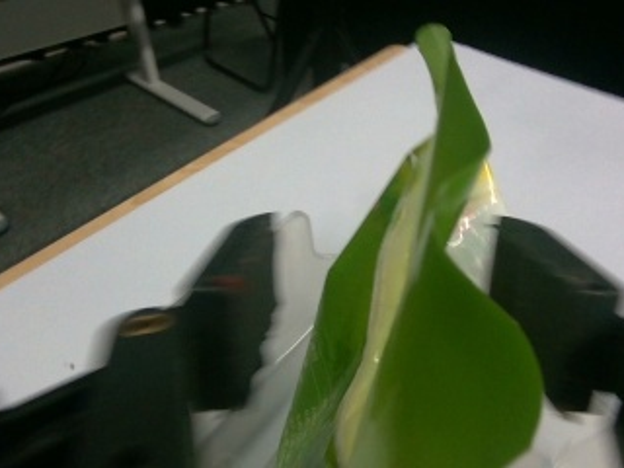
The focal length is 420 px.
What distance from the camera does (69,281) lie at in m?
0.293

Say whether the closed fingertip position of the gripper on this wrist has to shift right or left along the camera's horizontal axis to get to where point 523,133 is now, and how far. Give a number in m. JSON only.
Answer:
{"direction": "right", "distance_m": 0.213}

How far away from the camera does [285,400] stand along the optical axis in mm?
236

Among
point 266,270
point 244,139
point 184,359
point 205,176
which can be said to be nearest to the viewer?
point 184,359

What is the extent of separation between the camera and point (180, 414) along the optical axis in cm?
5.4

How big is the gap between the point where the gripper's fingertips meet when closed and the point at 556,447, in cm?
19.2

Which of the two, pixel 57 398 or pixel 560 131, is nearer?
pixel 57 398

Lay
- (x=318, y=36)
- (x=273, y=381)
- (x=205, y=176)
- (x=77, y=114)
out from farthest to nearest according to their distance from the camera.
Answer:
(x=77, y=114)
(x=318, y=36)
(x=205, y=176)
(x=273, y=381)

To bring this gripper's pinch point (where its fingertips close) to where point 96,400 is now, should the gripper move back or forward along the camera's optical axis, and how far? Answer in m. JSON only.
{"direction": "back", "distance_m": 0.056}

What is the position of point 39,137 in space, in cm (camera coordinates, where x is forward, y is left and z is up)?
(150.2, 91.7, 32.7)

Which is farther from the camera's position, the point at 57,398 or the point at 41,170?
the point at 41,170

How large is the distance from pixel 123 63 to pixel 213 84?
0.428 meters

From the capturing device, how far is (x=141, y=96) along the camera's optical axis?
169.8cm

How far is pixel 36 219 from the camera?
4.086 ft

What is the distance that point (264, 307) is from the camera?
91 millimetres

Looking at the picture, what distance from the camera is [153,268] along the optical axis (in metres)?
0.303

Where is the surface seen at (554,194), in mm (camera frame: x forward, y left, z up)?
(374, -225, 37)

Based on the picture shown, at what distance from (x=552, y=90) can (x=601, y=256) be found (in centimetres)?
29.3

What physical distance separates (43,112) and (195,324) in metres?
1.863

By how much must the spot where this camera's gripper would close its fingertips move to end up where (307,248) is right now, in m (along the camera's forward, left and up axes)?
(0.204, 0.022, -0.003)

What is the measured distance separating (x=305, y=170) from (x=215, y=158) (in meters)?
0.087

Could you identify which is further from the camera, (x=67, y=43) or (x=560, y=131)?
(x=67, y=43)

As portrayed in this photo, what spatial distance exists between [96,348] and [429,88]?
44.1cm

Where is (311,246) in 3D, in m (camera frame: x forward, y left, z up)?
(0.316, 0.000, -0.009)

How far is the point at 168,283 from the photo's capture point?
29.3 centimetres

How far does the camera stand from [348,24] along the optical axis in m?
1.460

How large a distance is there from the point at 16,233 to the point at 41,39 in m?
0.644
